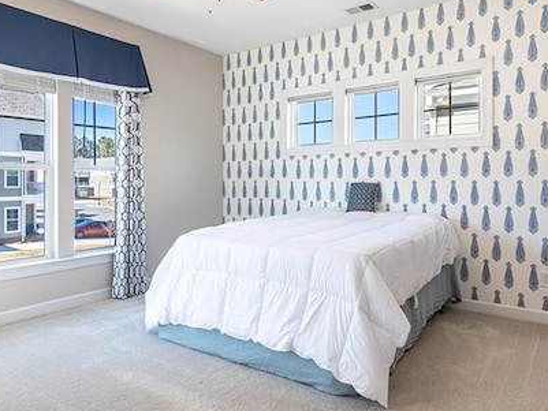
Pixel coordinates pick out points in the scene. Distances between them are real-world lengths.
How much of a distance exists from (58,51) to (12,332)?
2.31 meters

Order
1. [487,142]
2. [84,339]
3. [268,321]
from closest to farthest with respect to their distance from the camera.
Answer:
[268,321], [84,339], [487,142]

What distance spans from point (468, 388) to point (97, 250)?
3377mm

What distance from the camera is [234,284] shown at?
2584 millimetres

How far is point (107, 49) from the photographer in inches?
151

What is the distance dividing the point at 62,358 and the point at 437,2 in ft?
13.5

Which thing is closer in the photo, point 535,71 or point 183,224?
point 535,71

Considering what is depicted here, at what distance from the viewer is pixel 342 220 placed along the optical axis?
3.53 meters

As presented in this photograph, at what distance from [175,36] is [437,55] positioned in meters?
2.74

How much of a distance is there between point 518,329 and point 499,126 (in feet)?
5.37

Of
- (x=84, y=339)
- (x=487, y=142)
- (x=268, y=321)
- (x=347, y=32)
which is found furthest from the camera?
(x=347, y=32)

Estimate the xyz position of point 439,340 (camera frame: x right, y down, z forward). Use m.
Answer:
(1.17, 0.96, 3.01)

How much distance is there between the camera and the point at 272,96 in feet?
15.9

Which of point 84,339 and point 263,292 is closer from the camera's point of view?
point 263,292

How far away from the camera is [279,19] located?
406 cm

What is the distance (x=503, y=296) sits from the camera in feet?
11.7

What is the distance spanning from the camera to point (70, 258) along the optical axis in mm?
3779

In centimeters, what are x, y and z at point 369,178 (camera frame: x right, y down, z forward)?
(97, -28, 420)

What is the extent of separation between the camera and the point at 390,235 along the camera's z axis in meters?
2.76

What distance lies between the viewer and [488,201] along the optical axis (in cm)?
358

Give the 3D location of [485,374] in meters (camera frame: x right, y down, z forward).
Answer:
(1.23, 0.98, 2.47)

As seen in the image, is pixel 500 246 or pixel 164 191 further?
pixel 164 191

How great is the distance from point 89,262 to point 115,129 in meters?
1.35
